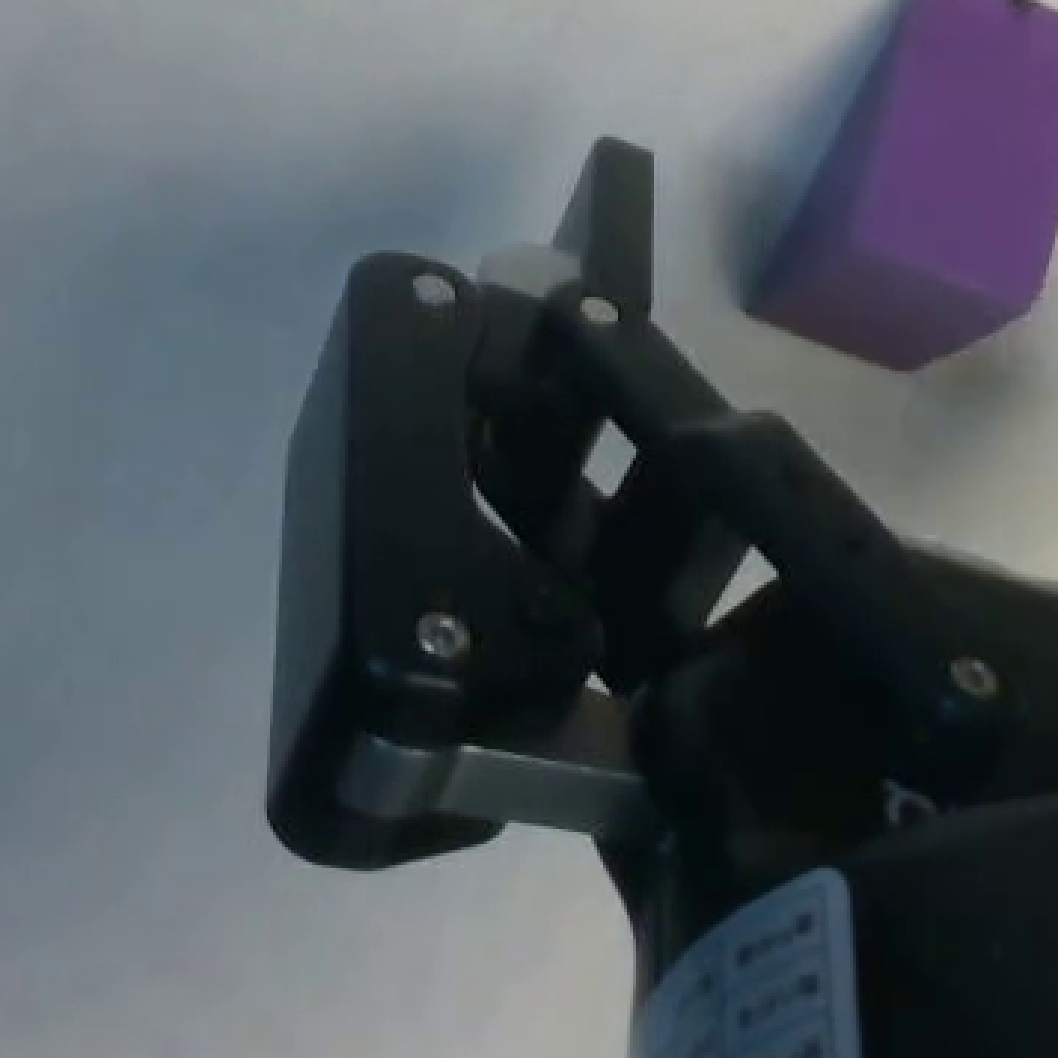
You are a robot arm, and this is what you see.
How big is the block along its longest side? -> 5.7 cm
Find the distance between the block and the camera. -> 24.0 cm
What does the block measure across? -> 3.4 cm
